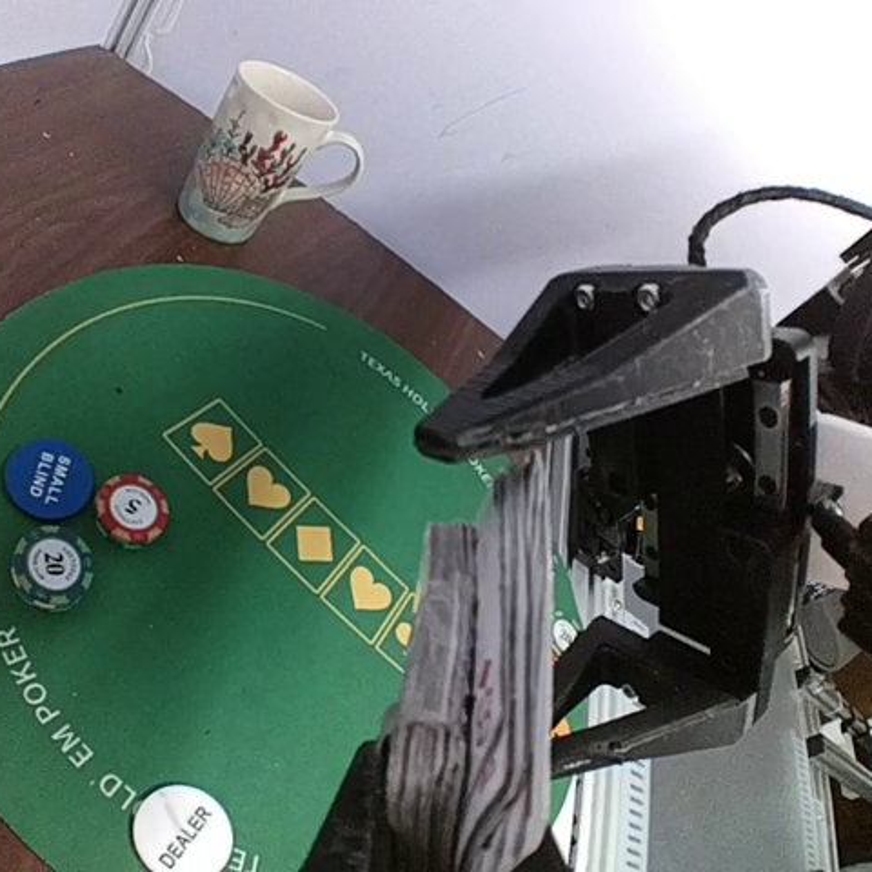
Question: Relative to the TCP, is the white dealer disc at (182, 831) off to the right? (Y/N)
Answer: N

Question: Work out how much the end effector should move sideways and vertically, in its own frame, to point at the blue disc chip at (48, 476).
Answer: 204 mm left; 40 mm down

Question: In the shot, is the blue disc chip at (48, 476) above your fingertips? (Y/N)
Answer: Y

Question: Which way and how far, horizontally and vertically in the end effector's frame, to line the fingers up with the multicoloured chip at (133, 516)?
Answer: 159 mm left; 66 mm down

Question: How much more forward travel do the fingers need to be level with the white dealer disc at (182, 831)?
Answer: 67 mm

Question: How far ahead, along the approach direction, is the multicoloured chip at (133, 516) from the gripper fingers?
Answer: 186 mm

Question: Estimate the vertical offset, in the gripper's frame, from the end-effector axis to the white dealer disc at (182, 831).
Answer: 161 mm down

